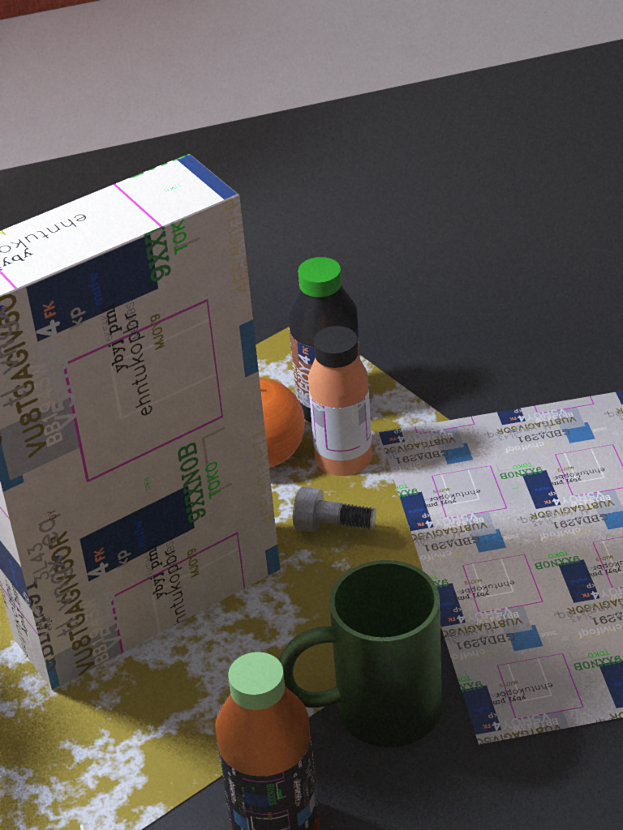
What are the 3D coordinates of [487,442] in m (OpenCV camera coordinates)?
(0.129, 0.020, 1.296)

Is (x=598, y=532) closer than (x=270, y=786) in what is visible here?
No

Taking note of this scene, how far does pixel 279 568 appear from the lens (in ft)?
3.973

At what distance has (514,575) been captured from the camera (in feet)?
3.919

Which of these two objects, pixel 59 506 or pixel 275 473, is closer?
pixel 59 506

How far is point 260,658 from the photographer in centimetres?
97.1

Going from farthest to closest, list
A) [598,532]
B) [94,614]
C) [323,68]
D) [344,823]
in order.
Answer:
[323,68] > [598,532] > [94,614] > [344,823]

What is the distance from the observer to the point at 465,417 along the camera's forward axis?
1.318 m

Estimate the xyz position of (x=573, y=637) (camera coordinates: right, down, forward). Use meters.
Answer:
(0.170, 0.145, 1.150)

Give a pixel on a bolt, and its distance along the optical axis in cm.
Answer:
[328, 512], 122.2 cm

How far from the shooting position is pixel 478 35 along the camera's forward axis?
122.63 inches

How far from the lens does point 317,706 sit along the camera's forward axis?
1091mm

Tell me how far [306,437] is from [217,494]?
190 millimetres

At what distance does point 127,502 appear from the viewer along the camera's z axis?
1.092 meters

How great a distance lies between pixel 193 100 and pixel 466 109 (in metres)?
1.431

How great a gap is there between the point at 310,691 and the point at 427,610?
0.089m

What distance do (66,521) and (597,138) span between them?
73.2cm

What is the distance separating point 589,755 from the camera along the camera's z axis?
1080 mm
